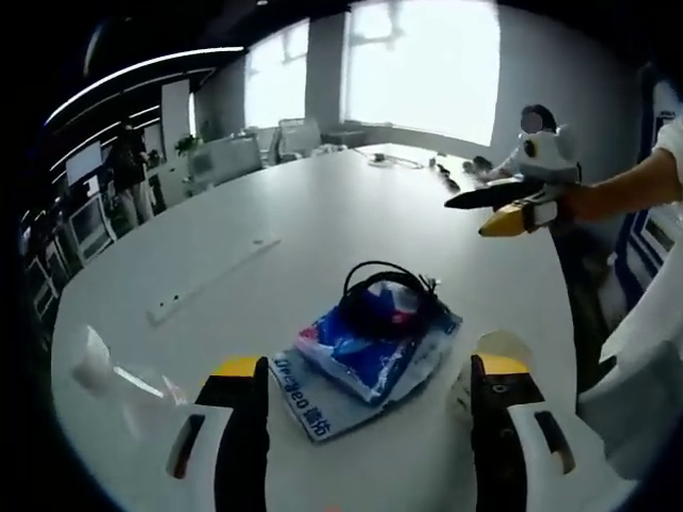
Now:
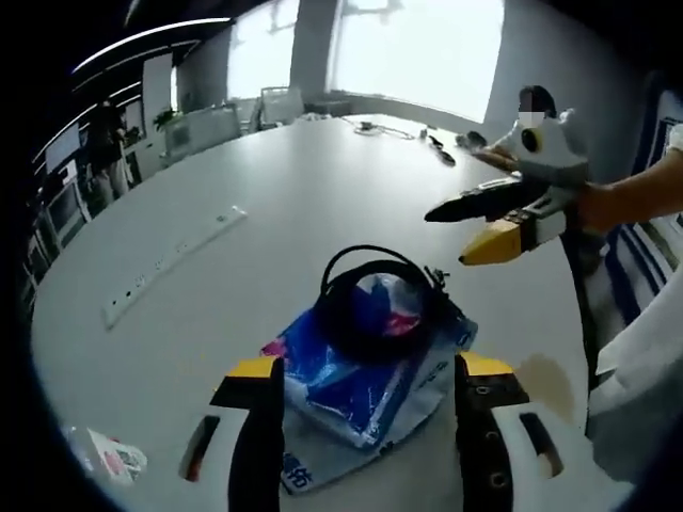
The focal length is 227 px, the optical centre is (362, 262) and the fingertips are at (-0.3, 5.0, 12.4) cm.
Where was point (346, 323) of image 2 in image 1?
[362, 313]
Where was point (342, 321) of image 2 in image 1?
[359, 313]
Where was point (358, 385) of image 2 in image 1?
[370, 356]
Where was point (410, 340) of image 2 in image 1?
[409, 326]
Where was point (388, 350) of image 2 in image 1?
[394, 332]
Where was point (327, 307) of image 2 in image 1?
[348, 302]
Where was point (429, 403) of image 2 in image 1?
[423, 372]
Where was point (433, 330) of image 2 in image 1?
[427, 321]
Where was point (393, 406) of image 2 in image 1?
[395, 373]
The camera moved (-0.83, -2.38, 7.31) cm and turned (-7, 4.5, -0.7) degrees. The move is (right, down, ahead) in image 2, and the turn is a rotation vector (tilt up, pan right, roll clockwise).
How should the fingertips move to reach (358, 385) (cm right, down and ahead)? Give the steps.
In image 1: (370, 356)
Lens distortion: too large to triangulate
Estimated depth ≈ 14.9 cm
Right of the camera ≈ -0.3 cm
Down from the camera ≈ 9.0 cm
Offset = (right, down, depth) − fingertips = (-0.3, 9.0, 14.9) − (-0.3, 5.0, 12.4) = (0.0, 4.0, 2.5) cm
Would the fingertips close on that exact spot? no
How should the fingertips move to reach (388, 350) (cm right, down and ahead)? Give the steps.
In image 1: (394, 332)
Lens distortion: small
Without the rotation = (394, 332) rotated by (7, -4.5, 0.7) degrees = (375, 302)
Parallax in y = 302 − 350 = -48 px
Pixels from centre = 302 − 262 = 40 px
Depth = (focal length × move down − pixels from centre × move ahead) / parallax = (227 × (-2.38) − 40 × 7.31) / (-48) = (-540.26 − 292.4) / (-48) = -832.66 / (-48) = 17.3 cm
Right of the camera ≈ 2.1 cm
Down from the camera ≈ 7.1 cm
Offset = (right, down, depth) − fingertips = (2.1, 7.1, 17.3) − (-0.3, 5.0, 12.4) = (2.4, 2.1, 4.9) cm
Would the fingertips close on that exact spot? no
